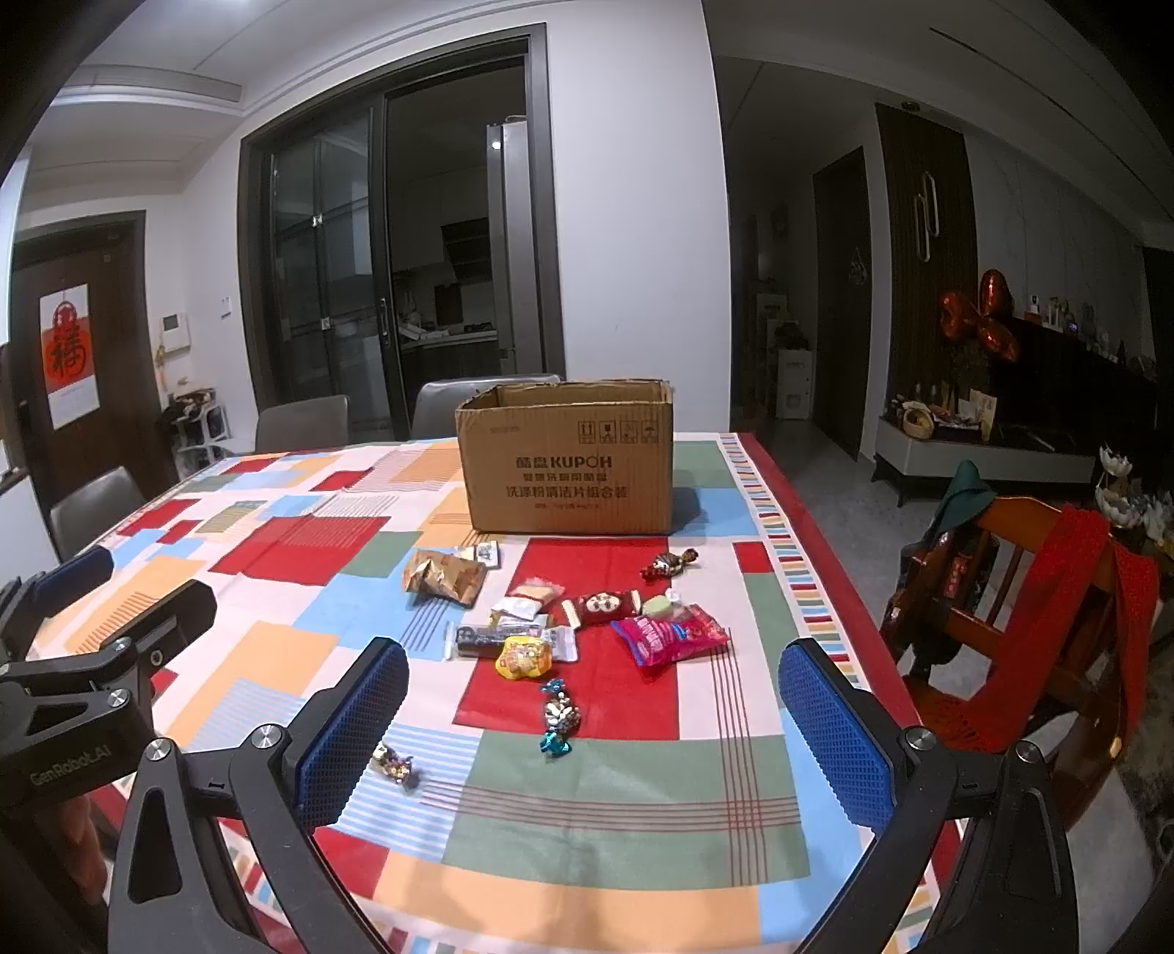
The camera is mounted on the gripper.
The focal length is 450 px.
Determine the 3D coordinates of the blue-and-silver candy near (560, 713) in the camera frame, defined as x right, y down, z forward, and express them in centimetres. (-2.3, 13.8, 27.8)
